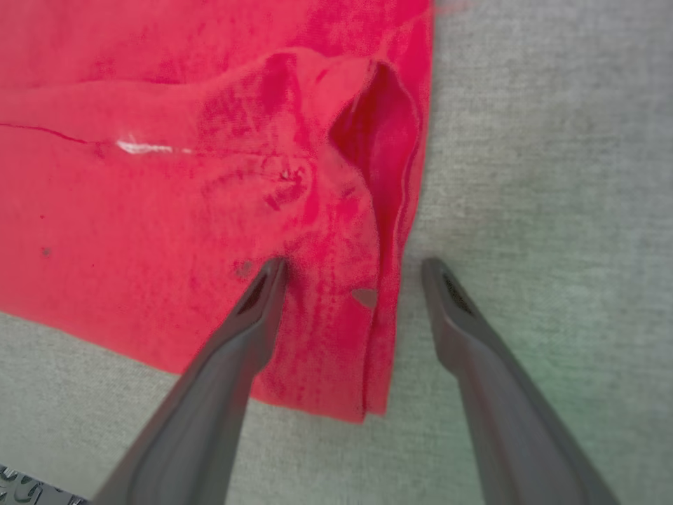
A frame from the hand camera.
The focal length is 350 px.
Prompt: Distance of the spot at pixel (157, 77) from the lens?
Response: 11.1 centimeters

Prompt: What's the camera depth reading for the spot at pixel (342, 453)?
Response: 11.1 centimeters

Prompt: So how far away from us is the spot at pixel (215, 424) in this picture?
Response: 6.2 centimeters

Prompt: how far away is the spot at pixel (97, 304) from the camera in this shot
Response: 13.1 centimeters

Prompt: Using depth, how far is the spot at pixel (341, 231) from the spot at pixel (537, 79)?
Response: 6.4 centimeters

Prompt: I need the actual distance from the spot at pixel (157, 77) to the spot at pixel (342, 453), not the on-screen one.
Response: 13.6 centimeters

